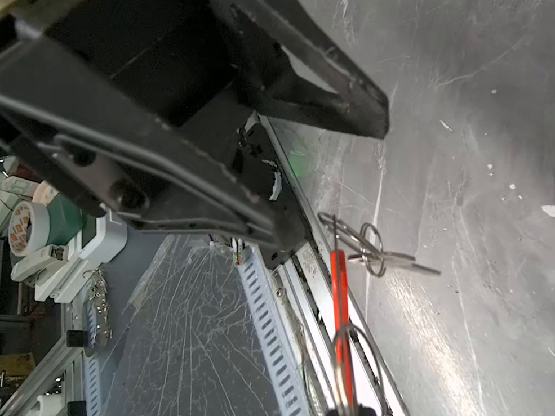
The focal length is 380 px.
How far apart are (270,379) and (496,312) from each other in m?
0.249

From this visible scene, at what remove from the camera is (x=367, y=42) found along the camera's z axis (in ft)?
1.481

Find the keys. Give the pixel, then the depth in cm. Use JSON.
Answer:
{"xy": [391, 260], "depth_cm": 35.4}

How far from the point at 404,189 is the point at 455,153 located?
5.9 centimetres

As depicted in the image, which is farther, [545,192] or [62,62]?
[545,192]

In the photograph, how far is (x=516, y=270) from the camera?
0.893 ft

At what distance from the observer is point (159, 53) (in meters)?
0.140

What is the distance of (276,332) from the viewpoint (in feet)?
1.411

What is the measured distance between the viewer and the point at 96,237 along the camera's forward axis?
2.338 feet

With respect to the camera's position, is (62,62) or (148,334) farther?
(148,334)

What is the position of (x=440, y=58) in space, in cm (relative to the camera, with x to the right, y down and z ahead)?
(17.0, -14.6, 37.1)

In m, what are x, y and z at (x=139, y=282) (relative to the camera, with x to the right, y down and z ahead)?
(-0.213, 0.113, 0.662)

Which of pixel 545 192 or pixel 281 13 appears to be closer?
pixel 281 13

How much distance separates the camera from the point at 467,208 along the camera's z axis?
0.313 m

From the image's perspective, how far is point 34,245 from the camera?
744 millimetres

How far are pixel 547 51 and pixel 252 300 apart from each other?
15.43 inches

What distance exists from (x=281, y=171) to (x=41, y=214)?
1.596 ft

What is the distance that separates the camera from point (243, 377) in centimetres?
44.9
